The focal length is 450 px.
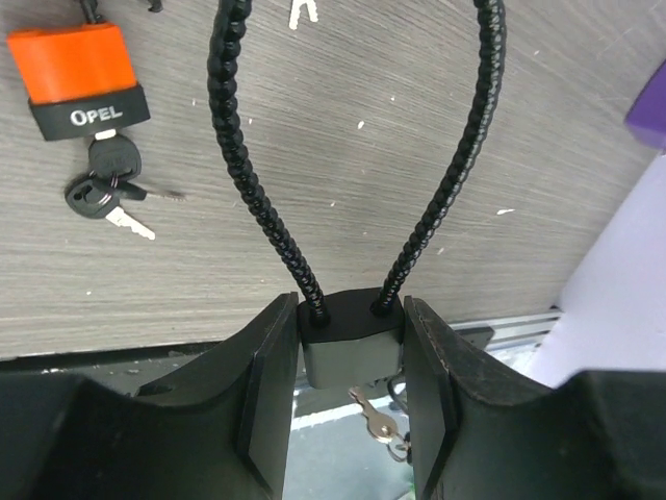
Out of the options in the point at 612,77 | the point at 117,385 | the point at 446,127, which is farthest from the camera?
the point at 612,77

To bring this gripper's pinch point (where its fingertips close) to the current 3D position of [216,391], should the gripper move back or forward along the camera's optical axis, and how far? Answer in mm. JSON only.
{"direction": "back", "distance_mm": 79}

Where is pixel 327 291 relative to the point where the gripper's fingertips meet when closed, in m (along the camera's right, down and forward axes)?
(-0.009, 0.017, 0.244)

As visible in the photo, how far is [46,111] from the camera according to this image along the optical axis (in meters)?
0.194

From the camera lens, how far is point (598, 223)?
62.8 centimetres

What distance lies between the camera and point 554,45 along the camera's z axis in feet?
1.207

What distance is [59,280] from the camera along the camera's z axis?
26.3 centimetres

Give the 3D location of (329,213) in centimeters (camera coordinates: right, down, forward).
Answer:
(-0.2, -2.8, 34.3)

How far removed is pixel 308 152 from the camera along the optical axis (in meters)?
0.302

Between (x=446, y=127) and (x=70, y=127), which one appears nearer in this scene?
(x=70, y=127)

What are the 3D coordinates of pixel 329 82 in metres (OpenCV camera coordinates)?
(-0.002, -0.104, 0.281)

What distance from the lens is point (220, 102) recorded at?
9.3 centimetres

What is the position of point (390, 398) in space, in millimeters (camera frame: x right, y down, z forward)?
(70, 177, 533)

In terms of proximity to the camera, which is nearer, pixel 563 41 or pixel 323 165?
pixel 323 165

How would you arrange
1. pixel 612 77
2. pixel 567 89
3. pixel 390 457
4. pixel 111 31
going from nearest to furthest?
pixel 111 31
pixel 567 89
pixel 612 77
pixel 390 457

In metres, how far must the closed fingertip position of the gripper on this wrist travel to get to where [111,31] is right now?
0.156

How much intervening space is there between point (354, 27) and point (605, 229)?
0.571 m

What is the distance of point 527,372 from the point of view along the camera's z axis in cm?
79.0

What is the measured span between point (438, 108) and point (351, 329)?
0.846 ft

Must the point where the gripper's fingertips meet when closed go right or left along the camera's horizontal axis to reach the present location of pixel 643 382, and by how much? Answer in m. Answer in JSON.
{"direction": "right", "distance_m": 0.019}

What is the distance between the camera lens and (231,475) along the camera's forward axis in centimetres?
6.8

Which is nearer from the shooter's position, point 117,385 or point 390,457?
point 117,385

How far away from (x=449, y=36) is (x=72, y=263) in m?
0.280

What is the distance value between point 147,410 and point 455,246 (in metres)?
0.442

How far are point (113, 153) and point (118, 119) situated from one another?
21 mm

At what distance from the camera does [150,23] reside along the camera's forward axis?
0.215 meters

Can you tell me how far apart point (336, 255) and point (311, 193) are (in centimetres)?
7.0
